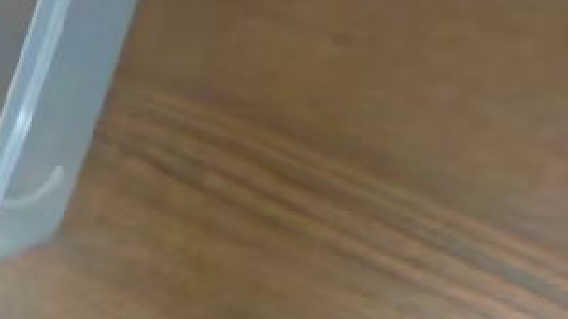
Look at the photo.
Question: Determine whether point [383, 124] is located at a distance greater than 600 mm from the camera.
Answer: no

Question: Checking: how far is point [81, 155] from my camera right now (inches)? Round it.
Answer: 11 in

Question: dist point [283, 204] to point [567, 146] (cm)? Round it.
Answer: 12 cm

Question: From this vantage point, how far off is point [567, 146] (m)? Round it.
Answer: 0.27 m

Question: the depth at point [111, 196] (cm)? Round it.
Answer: 28 cm

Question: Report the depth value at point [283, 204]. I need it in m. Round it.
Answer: 0.28 m

